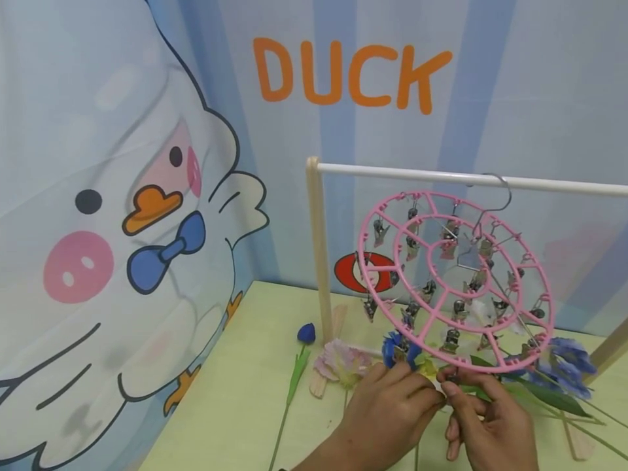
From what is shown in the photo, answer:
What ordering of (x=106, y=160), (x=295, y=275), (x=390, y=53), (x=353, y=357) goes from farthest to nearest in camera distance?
1. (x=295, y=275)
2. (x=353, y=357)
3. (x=390, y=53)
4. (x=106, y=160)

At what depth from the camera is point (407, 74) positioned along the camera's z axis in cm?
44.8

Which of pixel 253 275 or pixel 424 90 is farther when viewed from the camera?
pixel 253 275

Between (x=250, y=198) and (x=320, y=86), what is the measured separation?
11.08 inches

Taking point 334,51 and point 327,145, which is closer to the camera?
point 334,51

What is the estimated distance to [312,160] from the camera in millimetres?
396

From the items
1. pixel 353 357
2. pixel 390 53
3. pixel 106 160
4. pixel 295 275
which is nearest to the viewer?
pixel 106 160

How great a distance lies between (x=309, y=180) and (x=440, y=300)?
0.229m

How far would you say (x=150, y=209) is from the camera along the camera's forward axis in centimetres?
43.3

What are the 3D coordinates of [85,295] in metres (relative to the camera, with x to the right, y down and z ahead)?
(-0.245, 0.071, 0.369)

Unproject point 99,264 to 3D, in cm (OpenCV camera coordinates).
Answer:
(-23.9, 3.6, 38.1)

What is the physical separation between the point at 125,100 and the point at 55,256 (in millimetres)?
187

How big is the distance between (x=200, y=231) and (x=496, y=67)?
1.586 feet

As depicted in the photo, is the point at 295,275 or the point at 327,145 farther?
the point at 295,275

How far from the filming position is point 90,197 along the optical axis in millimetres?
361

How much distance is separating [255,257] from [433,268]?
461 millimetres

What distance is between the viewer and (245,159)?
61.9 cm

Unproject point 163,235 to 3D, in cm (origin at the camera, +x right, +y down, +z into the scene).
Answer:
(-20.6, 0.0, 46.7)

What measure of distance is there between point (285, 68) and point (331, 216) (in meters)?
0.284

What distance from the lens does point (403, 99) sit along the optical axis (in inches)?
18.64

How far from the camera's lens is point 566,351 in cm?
46.7

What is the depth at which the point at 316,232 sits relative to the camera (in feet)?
1.524

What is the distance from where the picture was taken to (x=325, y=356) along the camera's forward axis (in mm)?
631
